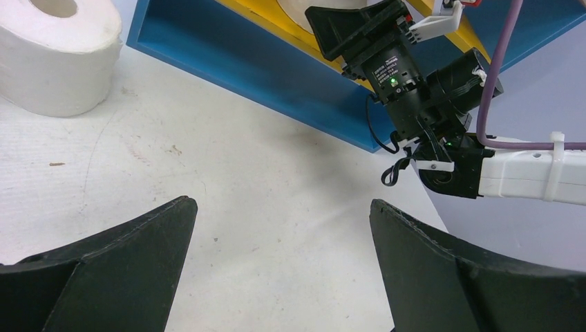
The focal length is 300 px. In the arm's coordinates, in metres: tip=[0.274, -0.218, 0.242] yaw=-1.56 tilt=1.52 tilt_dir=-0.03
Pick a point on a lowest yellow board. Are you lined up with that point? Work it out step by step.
Lowest yellow board: at (464, 37)
Going straight down, the gripper lands at: (153, 292)
Offset right in the picture ≈ 0.278 m
Offset up in the picture ≈ 0.346 m
Picture right, in the arm's axes = (cos(yaw), sin(yaw)) = (cos(-1.56), sin(-1.56)) = (0.011, -1.000)
Picture up, in the arm's axes = (-sin(yaw), cos(yaw)) = (1.000, 0.011)
Move = offset right × picture right + offset up × picture up = 0.278 × (0.011, -1.000) + 0.346 × (1.000, 0.011) = (0.349, -0.274) m
Target = tip + move = (0.274, -0.218) + (0.349, -0.274) = (0.623, -0.492) m
Distance to move = √(0.349² + (-0.274)²) = 0.444 m
Lined up (within 0.02 m)? 0.444 ≥ 0.02, so no
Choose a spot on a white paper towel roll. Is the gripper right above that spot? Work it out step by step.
White paper towel roll: at (59, 34)
Going straight down, the gripper lands at: (153, 292)
Offset right in the picture ≈ -0.156 m
Offset up in the picture ≈ 0.173 m
Picture right, in the arm's axes = (cos(yaw), sin(yaw)) = (cos(-1.56), sin(-1.56)) = (0.011, -1.000)
Picture up, in the arm's axes = (-sin(yaw), cos(yaw)) = (1.000, 0.011)
Move = offset right × picture right + offset up × picture up = -0.156 × (0.011, -1.000) + 0.173 × (1.000, 0.011) = (0.171, 0.158) m
Target = tip + move = (0.274, -0.218) + (0.171, 0.158) = (0.445, -0.060) m
Distance to move = √(0.171² + 0.158²) = 0.233 m
Lined up (within 0.02 m)? 0.233 ≥ 0.02, so no
